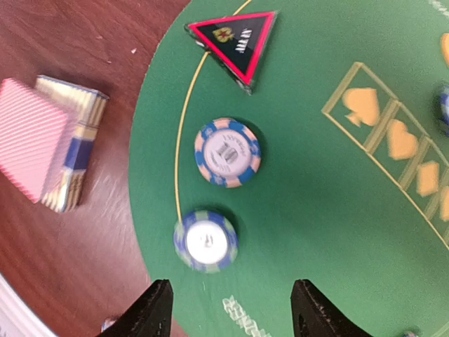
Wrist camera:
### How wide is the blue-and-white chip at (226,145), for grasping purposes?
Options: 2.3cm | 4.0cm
4.0cm

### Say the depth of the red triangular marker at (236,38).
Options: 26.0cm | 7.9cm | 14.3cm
14.3cm

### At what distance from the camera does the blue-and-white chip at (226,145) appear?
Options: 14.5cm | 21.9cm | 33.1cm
14.5cm

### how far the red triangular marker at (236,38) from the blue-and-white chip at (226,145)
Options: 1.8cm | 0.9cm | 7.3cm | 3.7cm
7.3cm

